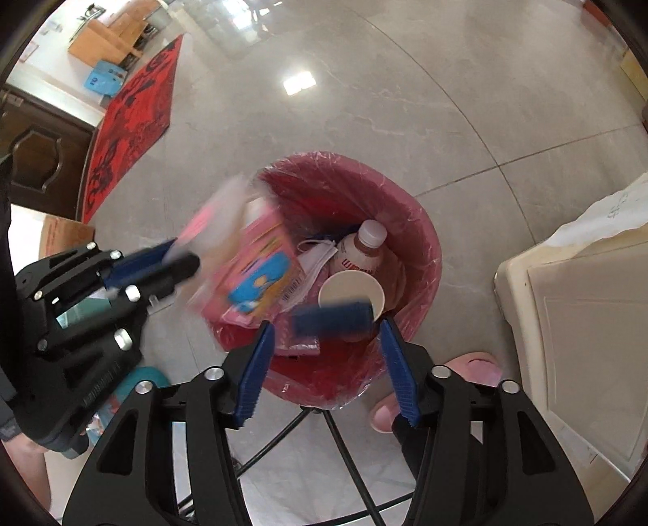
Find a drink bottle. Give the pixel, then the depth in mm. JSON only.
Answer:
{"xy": [363, 251], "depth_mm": 272}

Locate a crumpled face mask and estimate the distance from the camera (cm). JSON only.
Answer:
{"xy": [320, 253], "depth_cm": 30.0}

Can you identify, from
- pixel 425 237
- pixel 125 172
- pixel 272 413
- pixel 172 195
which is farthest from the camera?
pixel 125 172

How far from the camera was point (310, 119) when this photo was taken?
0.471 metres

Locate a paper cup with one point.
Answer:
(350, 295)

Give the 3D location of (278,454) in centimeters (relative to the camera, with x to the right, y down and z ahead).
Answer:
(-10.6, 40.9, 41.3)

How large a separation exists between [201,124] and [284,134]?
298 mm

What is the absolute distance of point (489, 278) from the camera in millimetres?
358

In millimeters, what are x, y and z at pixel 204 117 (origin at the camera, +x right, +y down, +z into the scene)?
(-351, -422, 558)

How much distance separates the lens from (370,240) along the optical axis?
0.262 metres

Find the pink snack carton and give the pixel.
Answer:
(259, 275)

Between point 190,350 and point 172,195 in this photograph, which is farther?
point 172,195

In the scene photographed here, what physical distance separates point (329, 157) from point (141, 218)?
66.5 centimetres

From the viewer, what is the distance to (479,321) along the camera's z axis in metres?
0.355

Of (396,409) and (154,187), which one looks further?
(154,187)

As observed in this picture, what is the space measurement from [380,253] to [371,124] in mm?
314

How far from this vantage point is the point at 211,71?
0.599 meters

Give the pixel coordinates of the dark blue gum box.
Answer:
(332, 320)

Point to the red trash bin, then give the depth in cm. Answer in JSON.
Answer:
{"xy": [421, 227], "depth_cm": 18.3}

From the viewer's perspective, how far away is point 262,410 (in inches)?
16.99

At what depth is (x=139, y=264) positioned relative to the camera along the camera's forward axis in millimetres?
113

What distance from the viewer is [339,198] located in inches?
9.87

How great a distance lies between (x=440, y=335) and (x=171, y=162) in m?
0.778
